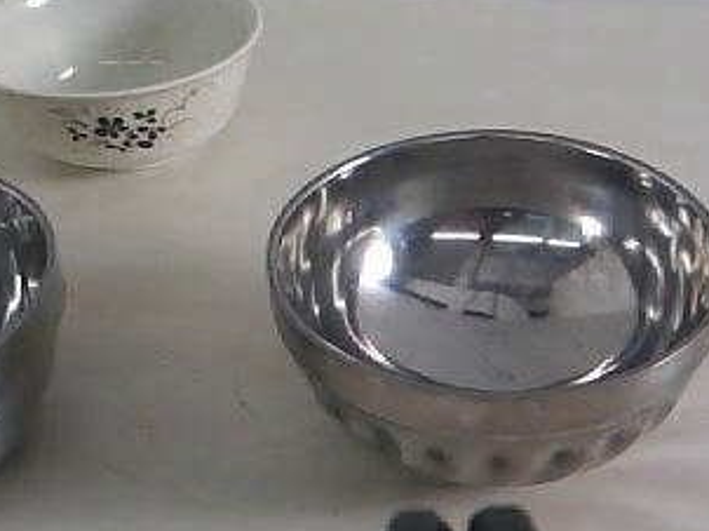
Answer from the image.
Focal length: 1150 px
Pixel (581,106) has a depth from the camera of 55.2 cm.
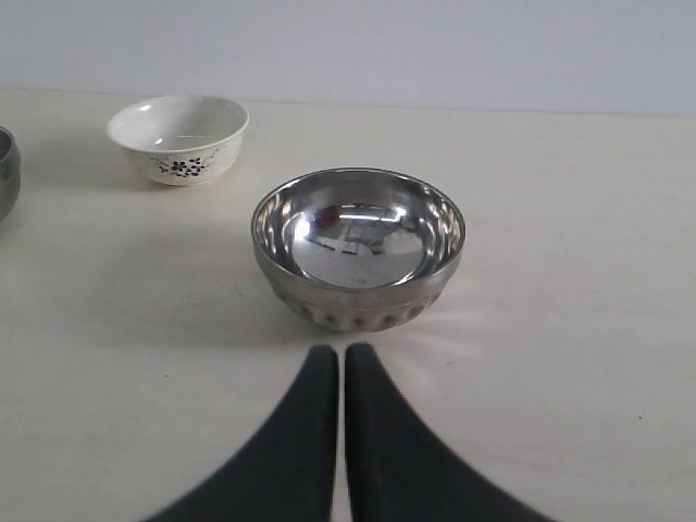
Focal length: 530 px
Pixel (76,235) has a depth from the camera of 44.2 cm.
